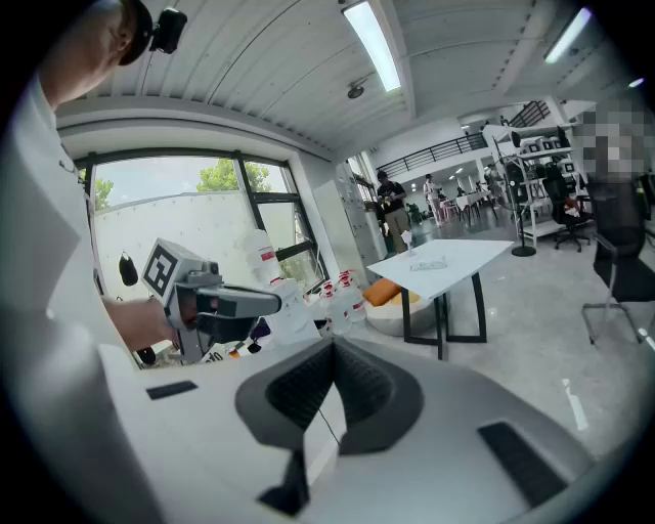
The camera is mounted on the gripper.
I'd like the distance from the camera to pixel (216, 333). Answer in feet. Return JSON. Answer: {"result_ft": 0.6}
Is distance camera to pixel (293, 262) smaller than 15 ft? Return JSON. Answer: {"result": true}
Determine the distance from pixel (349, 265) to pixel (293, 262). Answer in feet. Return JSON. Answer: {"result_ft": 2.9}
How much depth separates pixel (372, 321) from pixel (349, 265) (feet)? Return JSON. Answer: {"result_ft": 3.0}
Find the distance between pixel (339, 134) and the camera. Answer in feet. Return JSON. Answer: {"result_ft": 8.4}
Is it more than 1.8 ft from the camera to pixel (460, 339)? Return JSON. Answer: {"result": true}
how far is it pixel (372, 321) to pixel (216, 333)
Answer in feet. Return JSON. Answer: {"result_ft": 5.0}
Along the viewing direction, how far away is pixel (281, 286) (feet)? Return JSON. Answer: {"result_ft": 4.0}
